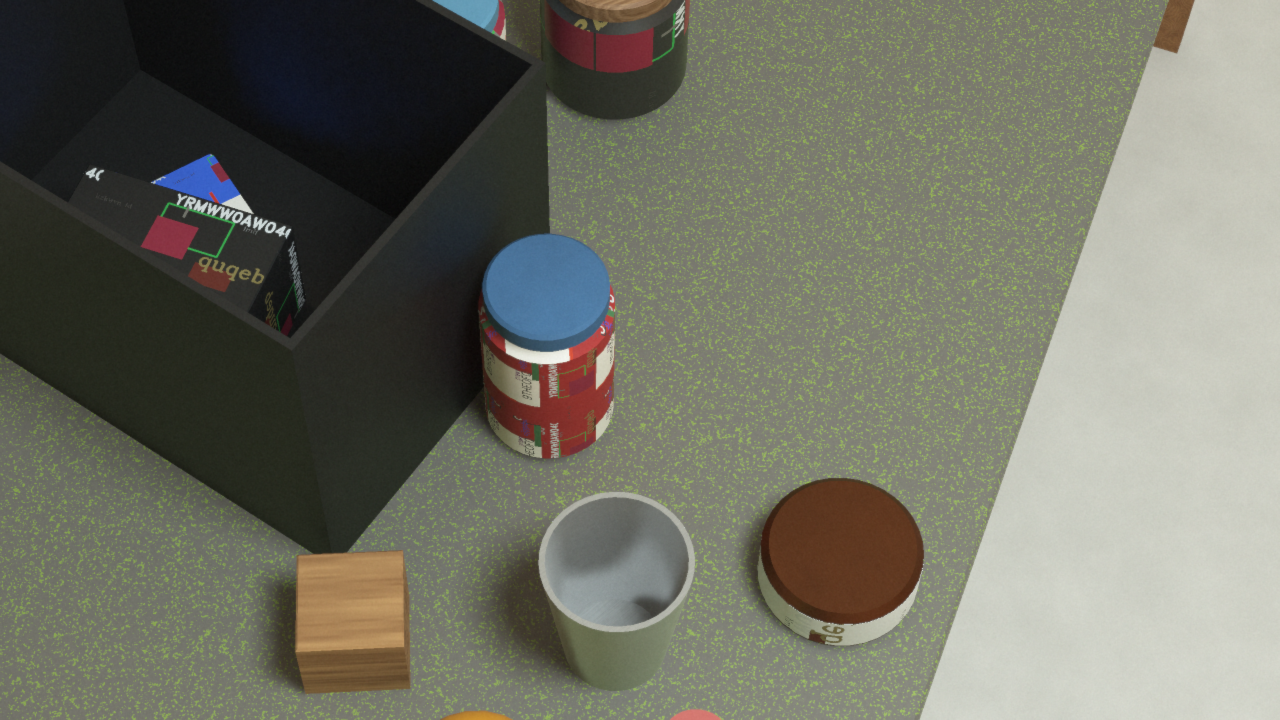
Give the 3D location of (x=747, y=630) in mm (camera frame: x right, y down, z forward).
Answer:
(56, 141, 1299)

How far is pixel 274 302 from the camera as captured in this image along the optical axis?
1.342m

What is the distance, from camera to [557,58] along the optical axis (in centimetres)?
143.6

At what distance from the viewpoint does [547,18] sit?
1418mm

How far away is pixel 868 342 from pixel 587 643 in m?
0.276

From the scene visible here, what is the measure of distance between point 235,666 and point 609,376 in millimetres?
246

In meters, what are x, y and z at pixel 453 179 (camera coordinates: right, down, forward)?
(-0.089, -0.086, 1.187)

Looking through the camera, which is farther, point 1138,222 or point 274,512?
point 1138,222

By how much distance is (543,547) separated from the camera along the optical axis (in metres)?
1.214

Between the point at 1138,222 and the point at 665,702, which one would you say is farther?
the point at 1138,222

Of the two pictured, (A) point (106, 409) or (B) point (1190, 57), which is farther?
(B) point (1190, 57)

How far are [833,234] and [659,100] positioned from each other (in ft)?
0.434

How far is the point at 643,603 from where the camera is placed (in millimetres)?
1297

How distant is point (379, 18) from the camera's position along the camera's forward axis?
126.6 cm

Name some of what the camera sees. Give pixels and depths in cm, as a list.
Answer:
- jar (547, 345): 124.8 cm
- cube (352, 621): 123.8 cm

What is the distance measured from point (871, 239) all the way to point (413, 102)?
286mm

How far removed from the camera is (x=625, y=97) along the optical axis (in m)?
1.444

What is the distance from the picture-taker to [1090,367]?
2.150 metres
